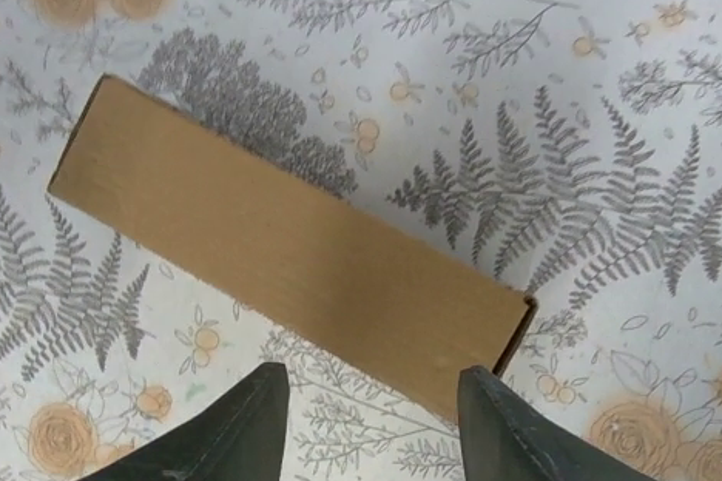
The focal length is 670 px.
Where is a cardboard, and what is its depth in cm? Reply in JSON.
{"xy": [312, 261], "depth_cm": 23.7}
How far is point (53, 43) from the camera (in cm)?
34.9
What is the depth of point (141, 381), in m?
0.346
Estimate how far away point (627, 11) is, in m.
0.309
